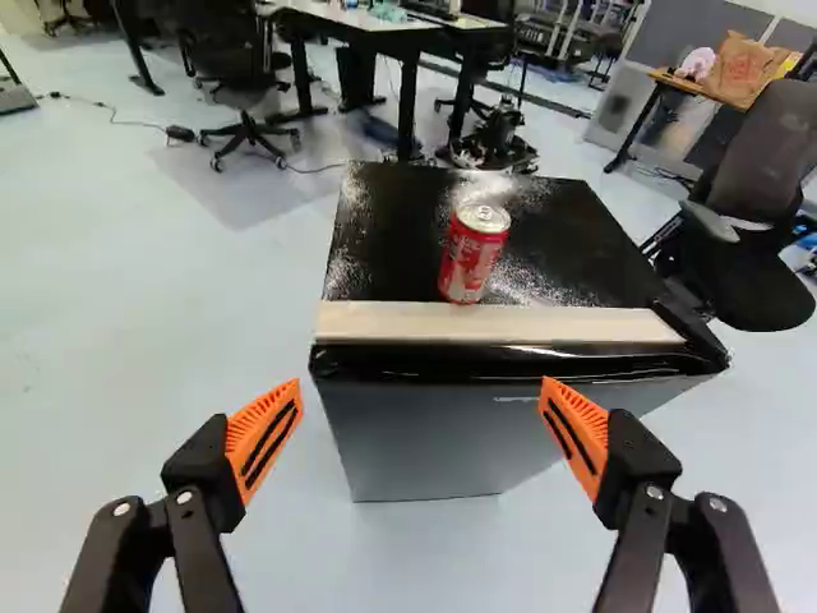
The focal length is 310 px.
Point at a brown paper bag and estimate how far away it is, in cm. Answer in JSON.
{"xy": [743, 67], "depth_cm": 177.9}
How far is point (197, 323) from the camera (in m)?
1.20
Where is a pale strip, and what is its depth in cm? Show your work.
Position in the image: (498, 326)
Endpoints: (316, 322), (672, 328)
Size in the image = sqrt((672 - 316)^2 + (328 - 322)^2) = 356 px
Real size ≈ 42.0 cm
Depth = focal length * real size / size in the image = 310 * 42.0 / 356 = 36.6 cm
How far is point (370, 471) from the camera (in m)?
0.60
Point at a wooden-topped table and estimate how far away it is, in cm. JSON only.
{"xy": [696, 86], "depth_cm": 203.4}
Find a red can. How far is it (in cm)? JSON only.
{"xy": [472, 253], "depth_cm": 29.4}
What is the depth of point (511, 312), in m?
0.35
